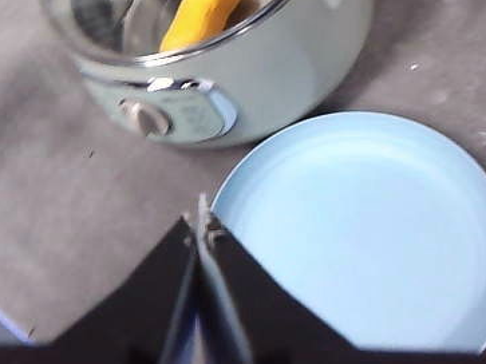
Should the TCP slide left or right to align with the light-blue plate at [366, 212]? I'm going with right.
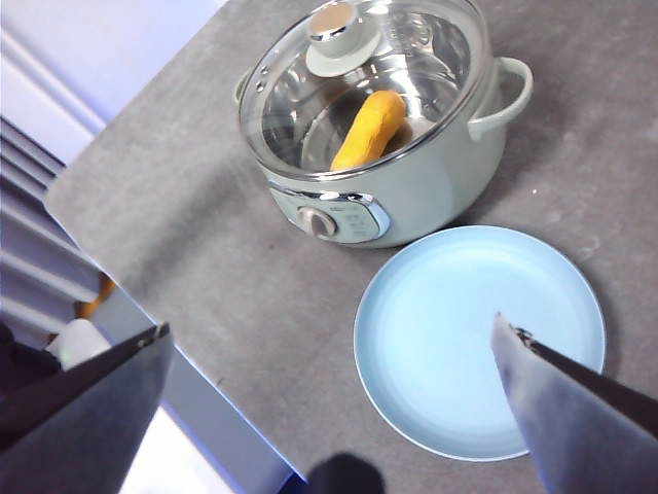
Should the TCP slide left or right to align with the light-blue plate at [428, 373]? I'm going with right.
